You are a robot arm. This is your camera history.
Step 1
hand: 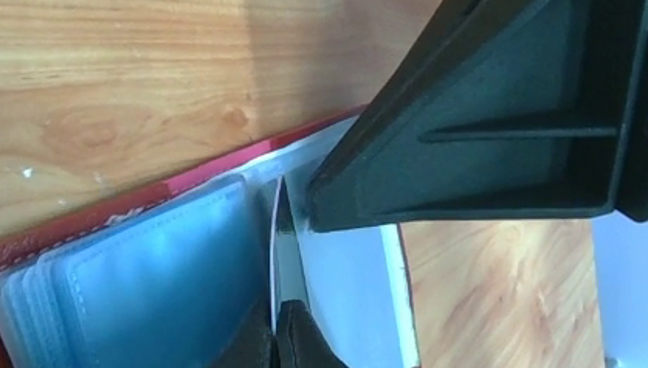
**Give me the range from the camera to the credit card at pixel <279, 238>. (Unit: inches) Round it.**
Around 7 inches.

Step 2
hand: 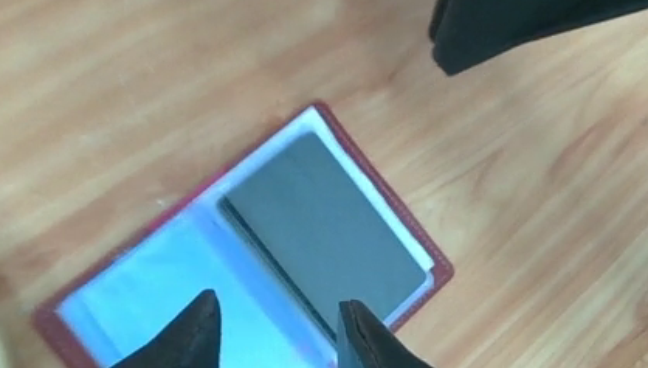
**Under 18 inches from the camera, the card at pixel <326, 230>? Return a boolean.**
true

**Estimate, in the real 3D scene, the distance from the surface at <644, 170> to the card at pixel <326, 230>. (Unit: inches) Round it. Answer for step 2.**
Roughly 8 inches.

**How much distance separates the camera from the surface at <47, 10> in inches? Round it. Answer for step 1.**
I'd say 5 inches.

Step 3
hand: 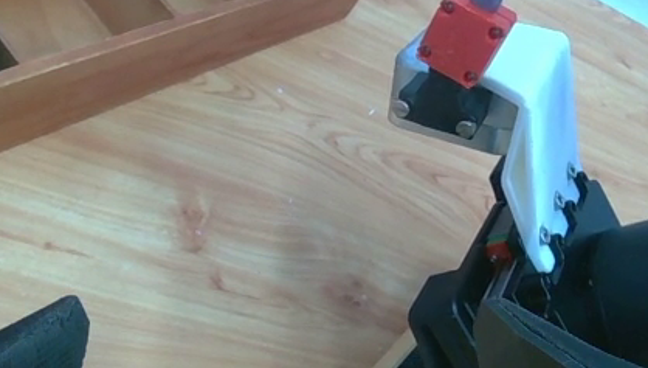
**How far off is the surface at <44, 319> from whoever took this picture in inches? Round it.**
Its depth is about 5 inches.

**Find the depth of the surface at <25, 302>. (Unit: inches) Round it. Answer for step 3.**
It's 10 inches away.

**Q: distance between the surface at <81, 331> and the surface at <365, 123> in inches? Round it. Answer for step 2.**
Roughly 6 inches.

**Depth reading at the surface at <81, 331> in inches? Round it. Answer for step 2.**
Its depth is about 10 inches.

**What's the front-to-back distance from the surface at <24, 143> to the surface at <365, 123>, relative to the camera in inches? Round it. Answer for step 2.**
Around 2 inches deeper.

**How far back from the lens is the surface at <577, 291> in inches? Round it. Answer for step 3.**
Roughly 8 inches from the viewpoint.

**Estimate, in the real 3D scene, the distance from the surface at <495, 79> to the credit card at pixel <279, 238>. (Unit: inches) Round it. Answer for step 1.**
They're about 3 inches apart.

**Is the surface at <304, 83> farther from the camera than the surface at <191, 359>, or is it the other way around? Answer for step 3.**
It would be the surface at <304, 83>.

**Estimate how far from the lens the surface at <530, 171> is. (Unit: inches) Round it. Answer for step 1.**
Approximately 7 inches.

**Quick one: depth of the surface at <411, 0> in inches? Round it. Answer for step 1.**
11 inches from the camera.

